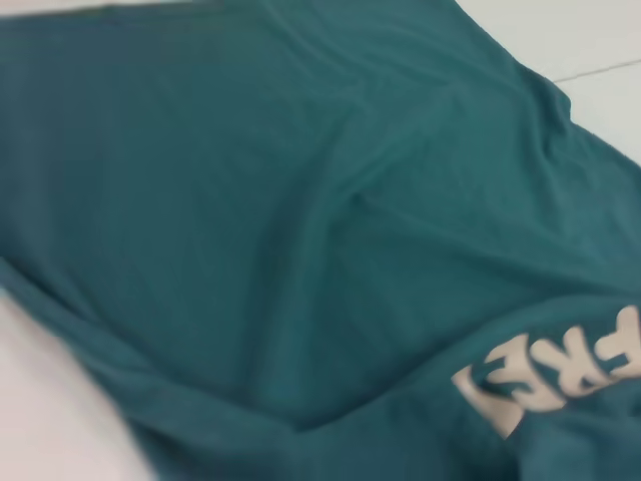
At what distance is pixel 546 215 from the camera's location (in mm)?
436

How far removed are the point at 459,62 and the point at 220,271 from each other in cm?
34.5

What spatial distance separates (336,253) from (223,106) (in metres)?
0.157

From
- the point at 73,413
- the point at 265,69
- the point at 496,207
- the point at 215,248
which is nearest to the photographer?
the point at 73,413

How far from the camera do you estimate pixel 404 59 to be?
0.556 m

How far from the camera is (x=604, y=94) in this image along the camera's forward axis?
588 mm

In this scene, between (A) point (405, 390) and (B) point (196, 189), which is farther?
(B) point (196, 189)

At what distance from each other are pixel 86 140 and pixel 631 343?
1.179 feet

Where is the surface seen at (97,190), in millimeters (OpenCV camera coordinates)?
(-131, -32, 372)

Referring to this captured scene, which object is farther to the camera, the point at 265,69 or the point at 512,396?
the point at 265,69

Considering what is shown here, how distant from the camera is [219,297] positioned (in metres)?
0.335

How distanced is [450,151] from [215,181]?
18.7 centimetres

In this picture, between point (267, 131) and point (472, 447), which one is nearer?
point (472, 447)

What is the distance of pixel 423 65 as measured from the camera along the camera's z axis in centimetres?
55.6

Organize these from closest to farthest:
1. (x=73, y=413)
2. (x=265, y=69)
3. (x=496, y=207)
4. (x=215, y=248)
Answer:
(x=73, y=413) < (x=215, y=248) < (x=496, y=207) < (x=265, y=69)

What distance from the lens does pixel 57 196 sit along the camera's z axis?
0.362 m

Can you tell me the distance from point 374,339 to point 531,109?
303 millimetres

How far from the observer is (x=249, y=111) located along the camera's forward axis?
45.7 cm

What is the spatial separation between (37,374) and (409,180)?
269 mm

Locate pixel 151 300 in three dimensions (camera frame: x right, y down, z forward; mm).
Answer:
(-86, 30, 324)

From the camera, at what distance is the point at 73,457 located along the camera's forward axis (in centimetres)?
26.7

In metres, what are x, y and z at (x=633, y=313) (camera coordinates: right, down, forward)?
(0.189, 0.041, 0.365)

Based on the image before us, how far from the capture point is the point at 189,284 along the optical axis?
0.337 metres
